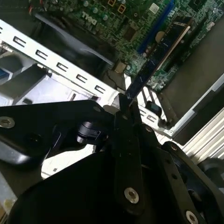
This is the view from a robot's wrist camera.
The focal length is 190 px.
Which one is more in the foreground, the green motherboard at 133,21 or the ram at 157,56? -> the ram
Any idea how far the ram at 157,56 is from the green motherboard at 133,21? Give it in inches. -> 7.7 inches
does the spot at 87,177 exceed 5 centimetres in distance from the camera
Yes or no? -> yes
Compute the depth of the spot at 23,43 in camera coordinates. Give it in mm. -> 177 millimetres
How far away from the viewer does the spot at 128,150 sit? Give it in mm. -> 84 millimetres
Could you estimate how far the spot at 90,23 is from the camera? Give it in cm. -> 30.9 centimetres
